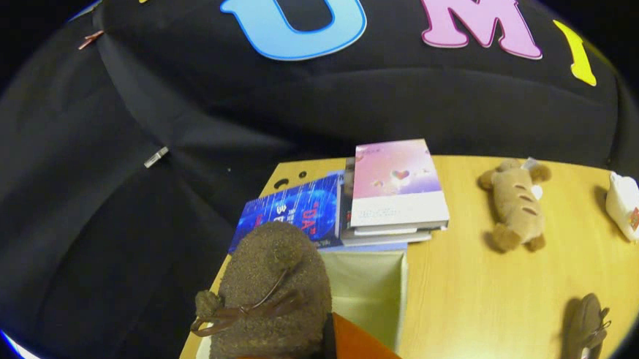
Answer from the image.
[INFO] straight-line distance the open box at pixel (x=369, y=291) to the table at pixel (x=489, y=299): 21 cm
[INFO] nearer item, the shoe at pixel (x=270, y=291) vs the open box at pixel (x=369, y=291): the shoe
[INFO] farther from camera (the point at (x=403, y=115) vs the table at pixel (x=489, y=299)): the point at (x=403, y=115)
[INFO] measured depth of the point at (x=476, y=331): 23 cm
